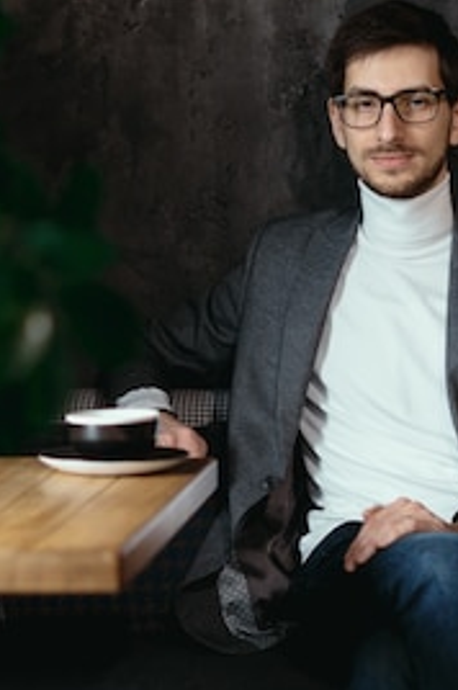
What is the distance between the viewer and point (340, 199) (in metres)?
3.19

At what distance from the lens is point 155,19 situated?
10.4 feet

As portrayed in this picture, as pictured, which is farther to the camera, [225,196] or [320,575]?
[225,196]

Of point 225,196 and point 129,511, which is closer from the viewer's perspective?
point 129,511

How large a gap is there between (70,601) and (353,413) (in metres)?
0.50

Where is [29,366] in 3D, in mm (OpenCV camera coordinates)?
(-84, 9, 841)

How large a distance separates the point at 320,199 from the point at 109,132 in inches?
13.8

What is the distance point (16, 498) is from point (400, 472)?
0.88 metres

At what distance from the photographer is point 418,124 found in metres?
2.76

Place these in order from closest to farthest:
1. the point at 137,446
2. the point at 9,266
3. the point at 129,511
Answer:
the point at 9,266
the point at 129,511
the point at 137,446

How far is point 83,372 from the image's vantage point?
3.15m

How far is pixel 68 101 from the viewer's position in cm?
320

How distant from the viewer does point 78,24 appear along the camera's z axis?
10.4ft

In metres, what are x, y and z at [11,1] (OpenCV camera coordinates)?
(-0.34, -0.54, 3.20)

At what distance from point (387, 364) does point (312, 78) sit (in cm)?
59

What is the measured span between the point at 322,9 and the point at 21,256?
238cm

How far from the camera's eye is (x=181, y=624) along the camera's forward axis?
2715mm

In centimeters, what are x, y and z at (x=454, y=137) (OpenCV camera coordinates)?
(32, -29, 284)

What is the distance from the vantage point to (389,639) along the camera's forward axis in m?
2.31

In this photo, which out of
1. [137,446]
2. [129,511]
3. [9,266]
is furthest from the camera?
[137,446]

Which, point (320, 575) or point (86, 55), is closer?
point (320, 575)

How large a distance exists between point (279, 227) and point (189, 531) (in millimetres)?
463

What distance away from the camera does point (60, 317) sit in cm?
85
